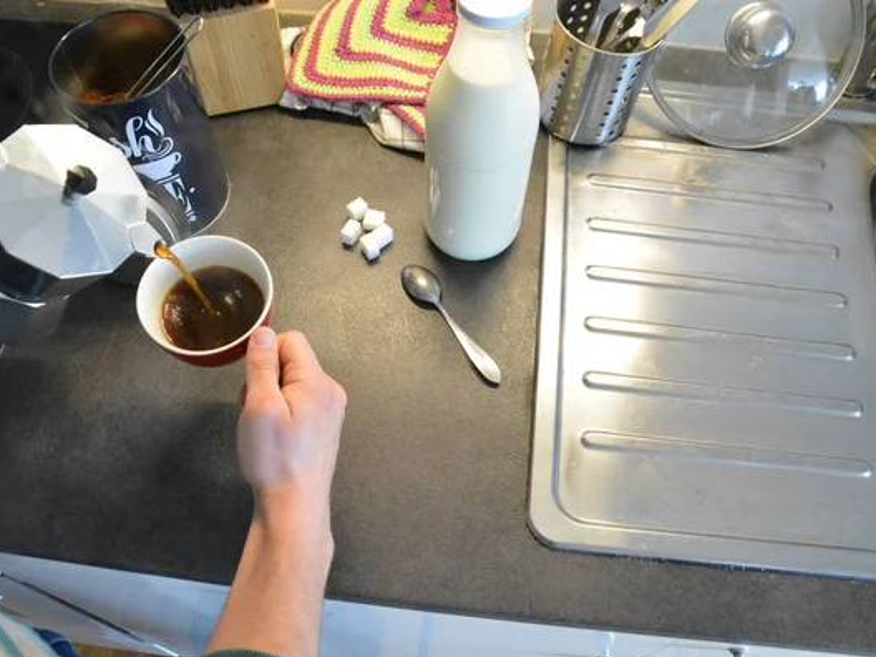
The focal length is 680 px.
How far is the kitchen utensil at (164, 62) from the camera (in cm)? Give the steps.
Opposite edges: (203, 17), (128, 99)
Real size ≈ 10.5 cm
Apparent size = √((203 - 128)² + (99 - 17)²) = 111 px
Distance = focal length × real size / apparent size = 680 × 10.5 / 111 = 64.3 cm
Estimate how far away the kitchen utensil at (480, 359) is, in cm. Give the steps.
Opposite edges: (402, 268), (502, 378)
Real size ≈ 15.1 cm
Apparent size = √((502 - 402)² + (378 - 268)²) = 149 px
Distance = focal length × real size / apparent size = 680 × 15.1 / 149 = 68.9 cm
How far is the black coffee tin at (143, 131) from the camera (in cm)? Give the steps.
Opposite edges: (117, 9), (185, 234)
Real size ≈ 21.6 cm
Apparent size = √((185 - 117)² + (234 - 9)²) = 235 px
Distance = focal length × real size / apparent size = 680 × 21.6 / 235 = 62.5 cm
